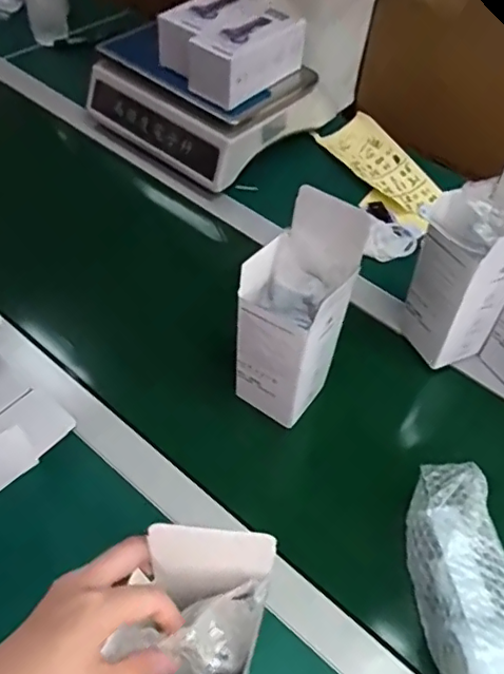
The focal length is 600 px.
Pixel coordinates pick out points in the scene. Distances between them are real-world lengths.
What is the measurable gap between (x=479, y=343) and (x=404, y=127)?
1.946 feet

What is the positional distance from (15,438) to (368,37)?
827 mm

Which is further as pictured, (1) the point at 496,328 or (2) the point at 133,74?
(2) the point at 133,74

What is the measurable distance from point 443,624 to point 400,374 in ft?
1.116

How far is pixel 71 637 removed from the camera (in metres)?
0.298

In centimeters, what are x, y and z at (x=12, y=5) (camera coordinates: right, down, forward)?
(-44.9, -62.0, 112.6)

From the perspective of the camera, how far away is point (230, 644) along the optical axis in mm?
353

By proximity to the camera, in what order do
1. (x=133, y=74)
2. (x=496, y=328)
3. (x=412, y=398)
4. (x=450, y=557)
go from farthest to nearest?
(x=133, y=74)
(x=412, y=398)
(x=496, y=328)
(x=450, y=557)

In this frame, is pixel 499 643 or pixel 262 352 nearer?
pixel 499 643

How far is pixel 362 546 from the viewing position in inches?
31.13

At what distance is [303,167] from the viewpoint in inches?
35.46

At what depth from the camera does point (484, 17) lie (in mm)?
1003

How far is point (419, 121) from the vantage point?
3.681 ft

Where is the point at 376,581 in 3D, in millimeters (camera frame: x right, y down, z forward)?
(161, 316, 772)

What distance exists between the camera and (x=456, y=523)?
1.745ft

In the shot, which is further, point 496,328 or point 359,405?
point 359,405

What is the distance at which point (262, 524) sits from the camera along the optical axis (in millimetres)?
829

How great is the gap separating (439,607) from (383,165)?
2.107 ft

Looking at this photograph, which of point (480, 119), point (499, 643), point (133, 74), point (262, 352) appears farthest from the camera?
point (480, 119)

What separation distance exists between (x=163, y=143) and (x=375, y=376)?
433mm

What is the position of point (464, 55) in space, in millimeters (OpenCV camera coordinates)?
(372, -493, 1046)

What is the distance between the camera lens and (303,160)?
2.967 feet

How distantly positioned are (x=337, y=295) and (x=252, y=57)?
410 millimetres
